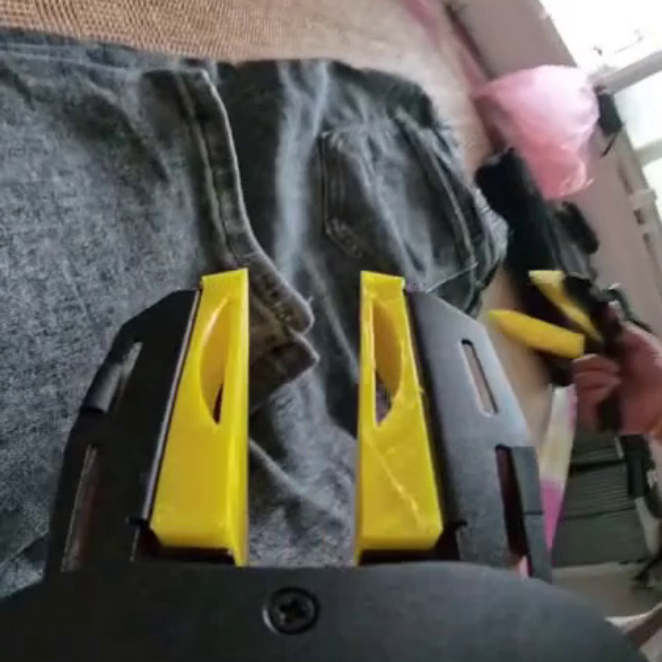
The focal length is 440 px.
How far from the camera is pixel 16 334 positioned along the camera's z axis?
150mm

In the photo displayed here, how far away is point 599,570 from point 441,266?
2.046 m

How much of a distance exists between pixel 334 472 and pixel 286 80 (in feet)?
0.978

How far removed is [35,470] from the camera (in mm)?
145

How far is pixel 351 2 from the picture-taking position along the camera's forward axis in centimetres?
69.7

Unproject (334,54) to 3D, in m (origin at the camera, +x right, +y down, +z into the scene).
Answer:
(0.009, -0.396, 0.562)

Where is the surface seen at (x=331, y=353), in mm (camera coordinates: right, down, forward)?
(0, 15, 306)

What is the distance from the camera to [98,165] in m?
0.192

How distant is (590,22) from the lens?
1.455 m

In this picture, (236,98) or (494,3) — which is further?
(494,3)

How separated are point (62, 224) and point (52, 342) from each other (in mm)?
55

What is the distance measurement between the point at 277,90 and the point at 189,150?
0.438ft

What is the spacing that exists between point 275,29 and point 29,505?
540 mm

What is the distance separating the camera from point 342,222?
34.2 centimetres

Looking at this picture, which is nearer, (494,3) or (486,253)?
(486,253)

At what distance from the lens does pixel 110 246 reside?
0.192 meters

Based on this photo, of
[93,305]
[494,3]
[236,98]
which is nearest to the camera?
[93,305]

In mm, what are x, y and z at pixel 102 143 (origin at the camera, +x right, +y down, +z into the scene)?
(-116, -93, 194)

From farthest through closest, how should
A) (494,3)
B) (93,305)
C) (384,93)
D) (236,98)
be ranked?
(494,3)
(384,93)
(236,98)
(93,305)

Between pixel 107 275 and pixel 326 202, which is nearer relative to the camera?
pixel 107 275

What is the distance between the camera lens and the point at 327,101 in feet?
1.225

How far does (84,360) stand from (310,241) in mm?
191

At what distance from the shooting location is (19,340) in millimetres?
151
